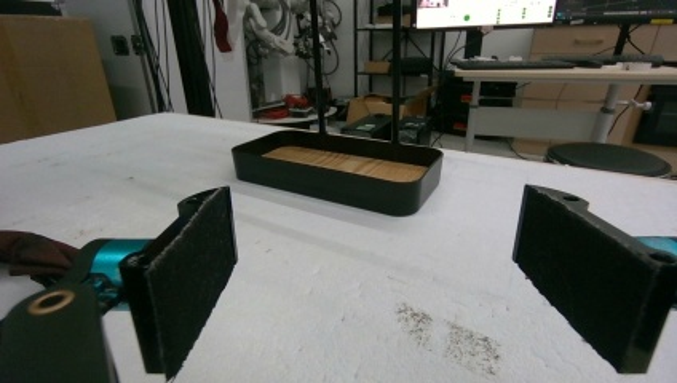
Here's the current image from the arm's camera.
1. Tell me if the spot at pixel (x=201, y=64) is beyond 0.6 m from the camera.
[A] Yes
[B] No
A
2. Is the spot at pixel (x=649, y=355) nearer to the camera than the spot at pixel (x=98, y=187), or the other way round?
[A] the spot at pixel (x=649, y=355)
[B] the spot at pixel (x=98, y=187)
A
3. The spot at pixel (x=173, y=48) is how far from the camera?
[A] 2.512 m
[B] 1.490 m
B
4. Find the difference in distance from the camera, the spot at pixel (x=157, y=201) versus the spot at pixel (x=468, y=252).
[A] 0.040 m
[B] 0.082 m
B
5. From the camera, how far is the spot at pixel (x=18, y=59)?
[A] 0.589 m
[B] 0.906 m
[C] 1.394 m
C
